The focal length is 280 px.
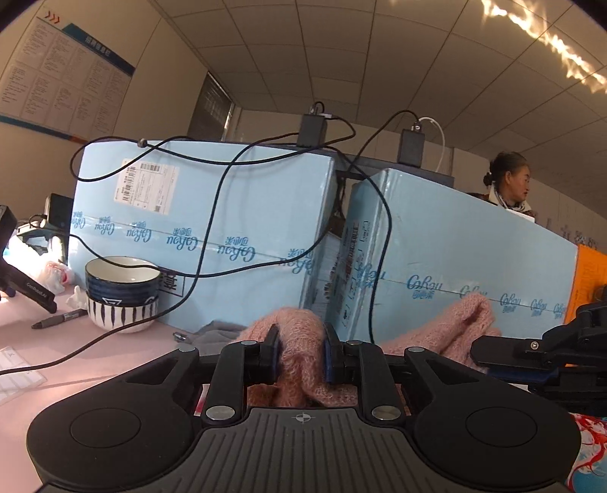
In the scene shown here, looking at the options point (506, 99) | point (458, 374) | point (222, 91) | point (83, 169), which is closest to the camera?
point (458, 374)

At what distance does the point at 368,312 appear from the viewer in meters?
0.34

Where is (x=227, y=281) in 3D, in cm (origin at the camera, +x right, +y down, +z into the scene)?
(-10.3, 2.7, 36.9)

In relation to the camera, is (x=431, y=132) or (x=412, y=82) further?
(x=431, y=132)

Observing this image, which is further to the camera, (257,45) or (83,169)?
(257,45)

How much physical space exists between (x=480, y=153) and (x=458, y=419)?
15.199 feet

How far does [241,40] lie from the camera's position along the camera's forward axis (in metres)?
2.08

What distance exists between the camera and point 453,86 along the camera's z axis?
2.13m

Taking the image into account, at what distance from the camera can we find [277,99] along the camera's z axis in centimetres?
346.8

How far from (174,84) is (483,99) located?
10.426ft

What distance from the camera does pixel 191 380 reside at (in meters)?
0.08

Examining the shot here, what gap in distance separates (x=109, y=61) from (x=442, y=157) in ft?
13.84

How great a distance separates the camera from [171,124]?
246.6 centimetres

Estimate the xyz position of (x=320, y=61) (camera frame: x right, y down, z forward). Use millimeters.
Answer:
(166, -2037, 2351)

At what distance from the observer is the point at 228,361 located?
86 mm

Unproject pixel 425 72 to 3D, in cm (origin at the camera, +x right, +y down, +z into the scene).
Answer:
(115.1, -180.5, 206.6)

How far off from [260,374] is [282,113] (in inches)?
177.72

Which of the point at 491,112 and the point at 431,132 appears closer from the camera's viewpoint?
the point at 491,112

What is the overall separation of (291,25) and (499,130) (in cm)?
264.2

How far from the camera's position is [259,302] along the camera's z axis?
36.4 centimetres

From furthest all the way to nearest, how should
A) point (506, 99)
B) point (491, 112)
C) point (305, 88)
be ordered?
point (305, 88) → point (491, 112) → point (506, 99)

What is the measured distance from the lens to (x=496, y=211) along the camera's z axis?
1.130 ft

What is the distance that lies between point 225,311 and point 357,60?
2.80 m
